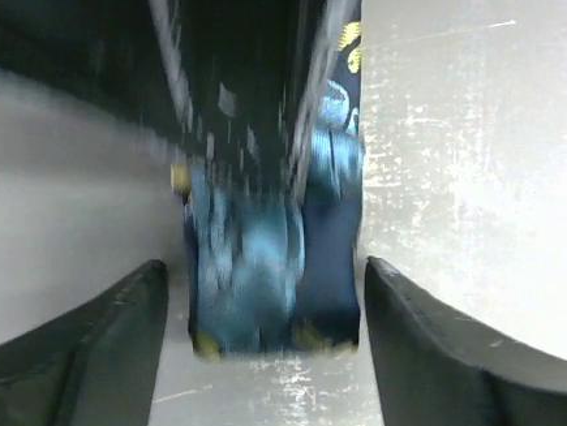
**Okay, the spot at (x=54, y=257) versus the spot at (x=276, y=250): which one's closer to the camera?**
The spot at (x=276, y=250) is closer to the camera.

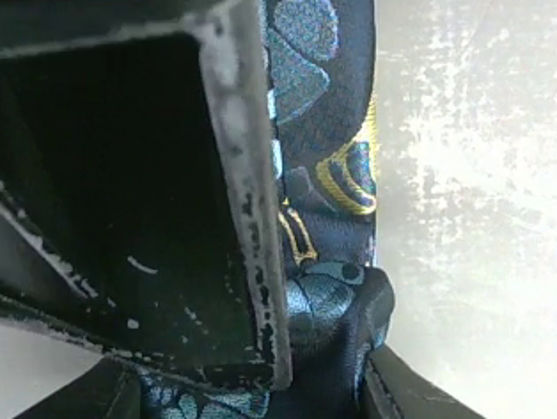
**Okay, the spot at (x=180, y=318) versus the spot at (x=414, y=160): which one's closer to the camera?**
The spot at (x=180, y=318) is closer to the camera.

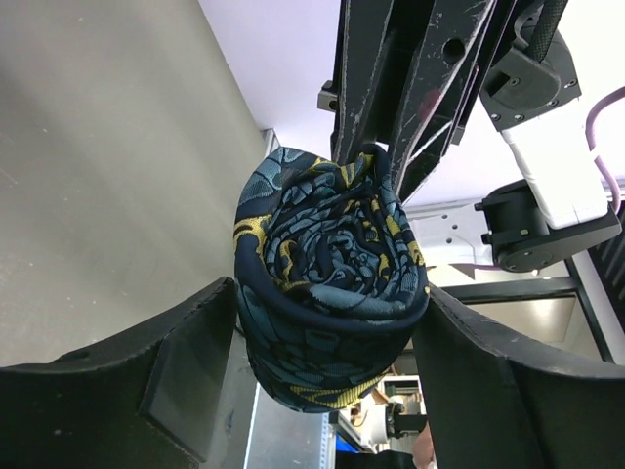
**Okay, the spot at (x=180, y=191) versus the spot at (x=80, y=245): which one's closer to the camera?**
The spot at (x=80, y=245) is closer to the camera.

